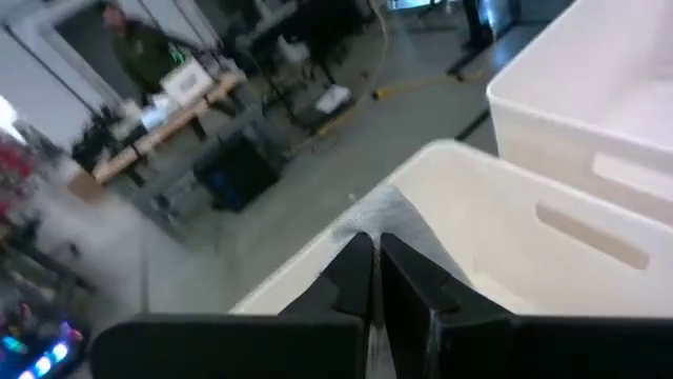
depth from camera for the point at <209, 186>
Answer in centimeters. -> It's 248.2 centimeters away.
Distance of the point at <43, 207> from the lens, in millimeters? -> That's 3744 millimeters.
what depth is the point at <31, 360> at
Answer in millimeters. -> About 2028 millimeters.
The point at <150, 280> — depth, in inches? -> I'd estimate 97.9 inches.
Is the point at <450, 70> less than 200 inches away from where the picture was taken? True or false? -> true
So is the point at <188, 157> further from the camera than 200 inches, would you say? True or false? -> false
